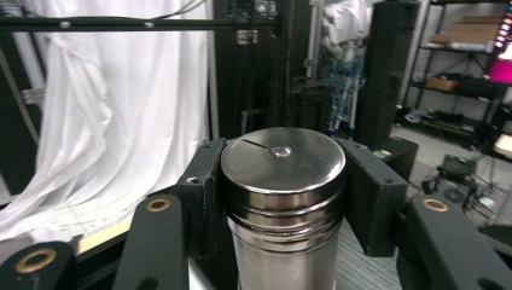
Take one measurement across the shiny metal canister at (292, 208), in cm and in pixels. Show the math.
Physical span ≈ 3.7 cm
Edge pixels: (225, 208), (343, 208)
Span in the image = 343 - 225 = 118 px
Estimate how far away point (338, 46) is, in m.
2.41
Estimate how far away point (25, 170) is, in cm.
142.7
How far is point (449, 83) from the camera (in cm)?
234.1
